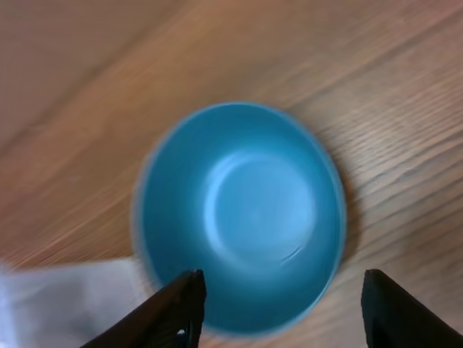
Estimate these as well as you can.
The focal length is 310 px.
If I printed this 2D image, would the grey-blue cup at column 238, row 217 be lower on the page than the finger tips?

no

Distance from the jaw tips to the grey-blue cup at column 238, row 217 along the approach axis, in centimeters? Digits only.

16.6

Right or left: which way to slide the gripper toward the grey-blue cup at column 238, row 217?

left

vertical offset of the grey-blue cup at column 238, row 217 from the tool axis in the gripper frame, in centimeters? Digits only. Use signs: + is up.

-8.1

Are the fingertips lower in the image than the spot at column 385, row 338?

no

